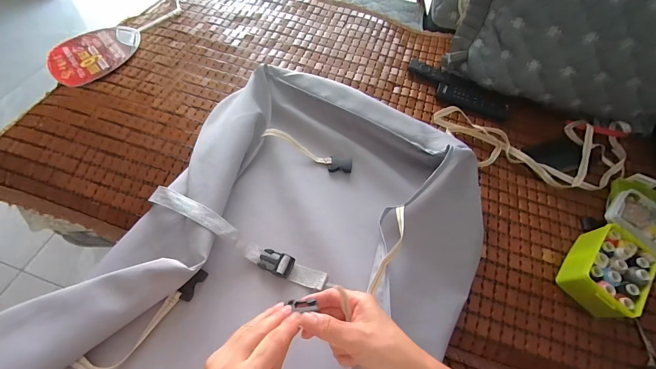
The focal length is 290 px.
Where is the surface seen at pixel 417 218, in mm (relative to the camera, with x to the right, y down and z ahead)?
(139, 53, 450)

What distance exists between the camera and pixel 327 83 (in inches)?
21.94

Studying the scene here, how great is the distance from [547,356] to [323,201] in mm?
412

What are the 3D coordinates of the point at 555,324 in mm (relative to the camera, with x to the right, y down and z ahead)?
(357, 219, 452)

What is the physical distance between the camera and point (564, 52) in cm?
56.1

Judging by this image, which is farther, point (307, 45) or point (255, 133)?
point (307, 45)

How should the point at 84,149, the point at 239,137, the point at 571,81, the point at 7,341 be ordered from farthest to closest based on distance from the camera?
the point at 571,81, the point at 84,149, the point at 239,137, the point at 7,341

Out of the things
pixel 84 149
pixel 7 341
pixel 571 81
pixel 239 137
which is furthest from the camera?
pixel 571 81

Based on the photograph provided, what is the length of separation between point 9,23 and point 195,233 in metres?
1.79

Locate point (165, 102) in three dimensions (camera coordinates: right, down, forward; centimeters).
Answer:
(-32.6, -16.4, 57.8)

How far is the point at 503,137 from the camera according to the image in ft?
1.93

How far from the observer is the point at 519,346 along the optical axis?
17.22 inches

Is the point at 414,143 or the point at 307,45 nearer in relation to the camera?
the point at 414,143

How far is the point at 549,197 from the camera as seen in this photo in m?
0.56

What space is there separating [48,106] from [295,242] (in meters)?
0.58

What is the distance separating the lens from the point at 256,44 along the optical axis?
68.8cm

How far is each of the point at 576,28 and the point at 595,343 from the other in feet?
1.79

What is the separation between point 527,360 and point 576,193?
33.9cm

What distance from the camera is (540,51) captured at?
1.884 ft

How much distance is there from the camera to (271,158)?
19.56 inches

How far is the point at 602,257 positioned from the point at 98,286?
0.69 metres

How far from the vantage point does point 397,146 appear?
52.7cm

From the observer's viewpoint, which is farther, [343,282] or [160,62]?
[160,62]
